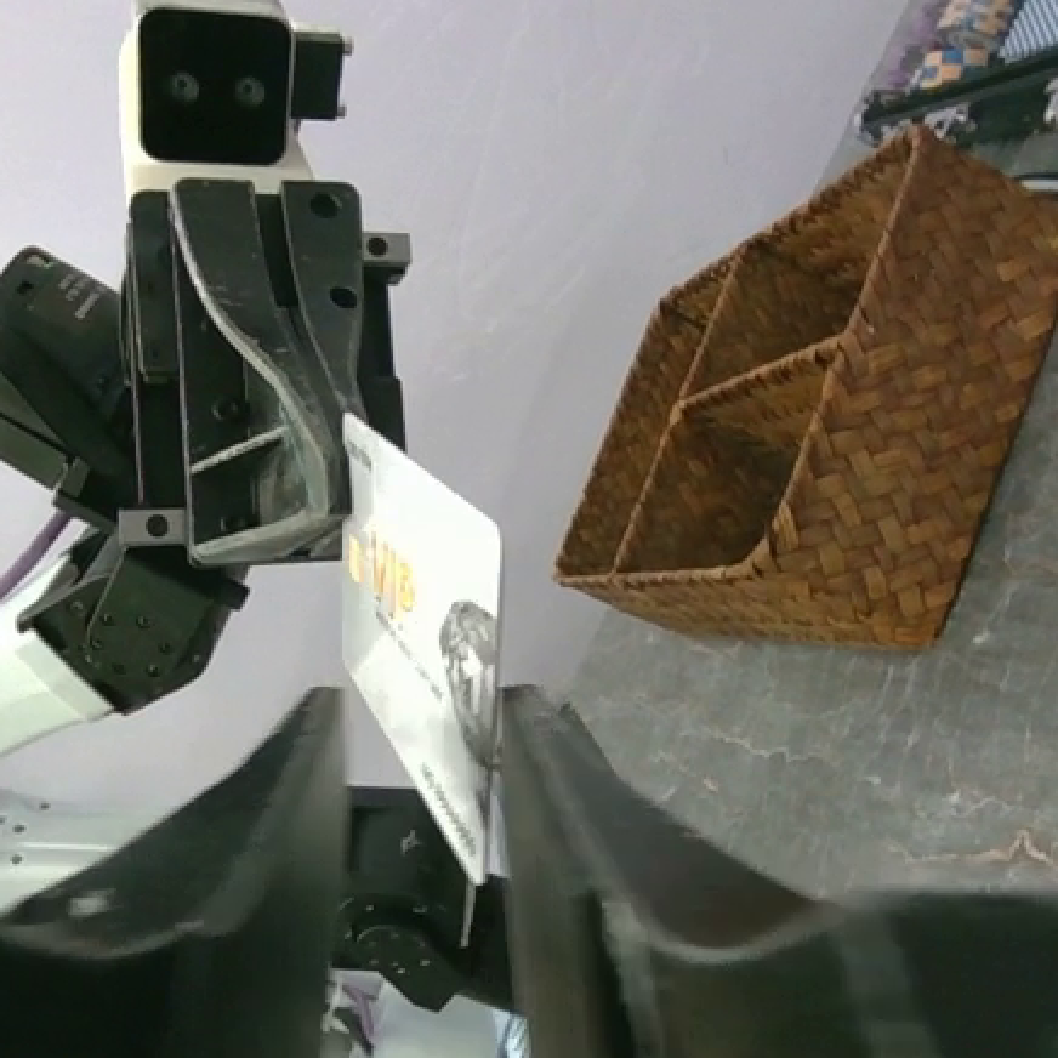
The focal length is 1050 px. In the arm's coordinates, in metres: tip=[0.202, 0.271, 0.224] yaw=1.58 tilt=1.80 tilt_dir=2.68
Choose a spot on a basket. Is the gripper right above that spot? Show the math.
Basket: at (840, 357)
Spot straight below the gripper: (447, 717)
Gap right in the image ≈ 0.075 m
Gap up in the image ≈ 0.249 m
Image right, in the arm's axes = (cos(yaw), sin(yaw)) = (cos(1.58), sin(1.58)) = (-0.009, 1.000)
Image up, in the arm's axes = (-sin(yaw), cos(yaw)) = (-1.000, -0.009)
Move = gap right × image right + gap up × image up = 0.075 × (-0.009, 1.000) + 0.249 × (-1.000, -0.009) = (-0.250, 0.073) m
Target = tip + move = (0.202, 0.271) + (-0.250, 0.073) = (-0.048, 0.344) m
Distance to move = √((-0.250)² + 0.073²) = 0.260 m
Lined up (within 0.02 m)? 0.260 ≥ 0.02, so no
